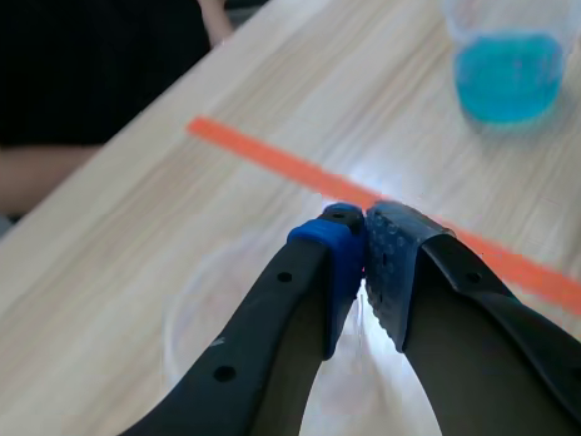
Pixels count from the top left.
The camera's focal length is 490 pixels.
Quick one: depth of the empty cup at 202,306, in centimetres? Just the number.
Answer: 24.9
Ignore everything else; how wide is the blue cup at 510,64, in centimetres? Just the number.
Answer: 7.3
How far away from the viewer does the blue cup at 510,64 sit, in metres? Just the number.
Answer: 0.319
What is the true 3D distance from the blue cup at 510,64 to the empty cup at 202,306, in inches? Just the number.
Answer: 9.5
